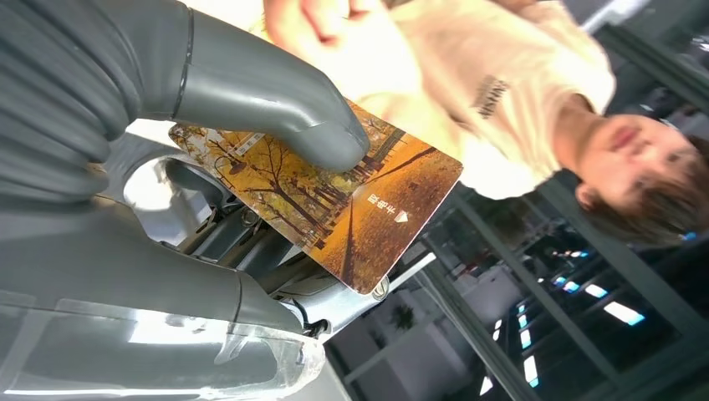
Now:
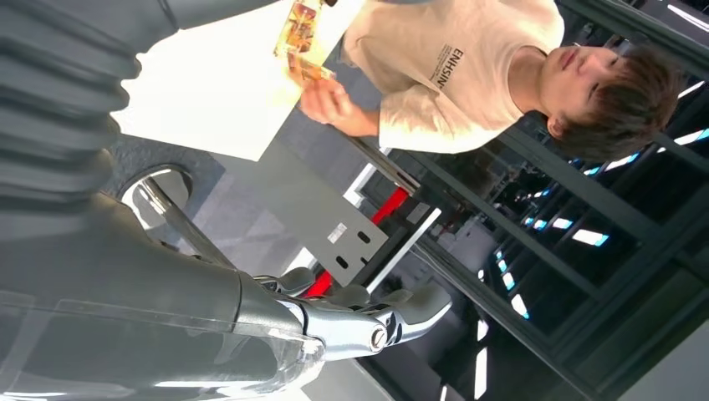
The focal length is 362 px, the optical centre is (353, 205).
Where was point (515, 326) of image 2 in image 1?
[517, 391]
